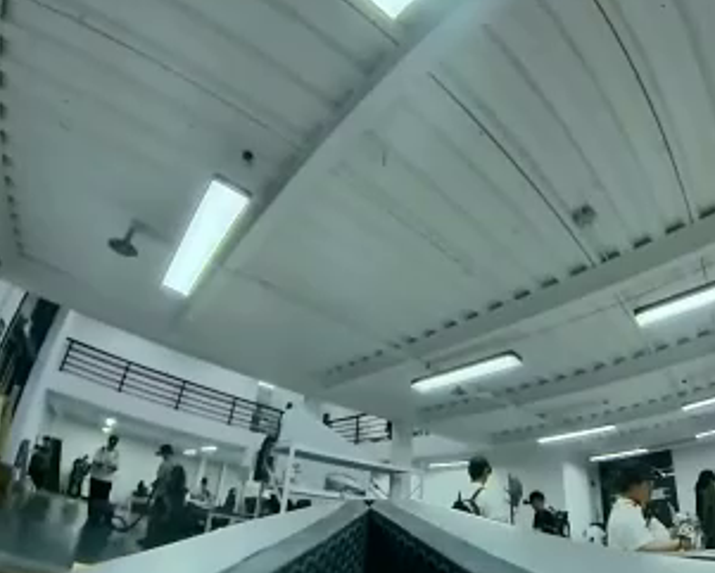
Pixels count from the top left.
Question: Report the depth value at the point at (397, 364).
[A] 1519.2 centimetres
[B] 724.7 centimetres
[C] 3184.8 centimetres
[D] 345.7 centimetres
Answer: [D] 345.7 centimetres

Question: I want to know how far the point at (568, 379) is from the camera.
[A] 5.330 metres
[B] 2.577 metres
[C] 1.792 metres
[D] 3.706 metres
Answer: [D] 3.706 metres

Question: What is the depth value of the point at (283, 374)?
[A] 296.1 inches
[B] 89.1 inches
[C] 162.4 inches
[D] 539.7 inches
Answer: [C] 162.4 inches

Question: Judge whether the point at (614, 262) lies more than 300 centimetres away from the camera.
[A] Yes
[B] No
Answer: [B] No

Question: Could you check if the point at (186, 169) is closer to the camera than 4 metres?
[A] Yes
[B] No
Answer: [A] Yes

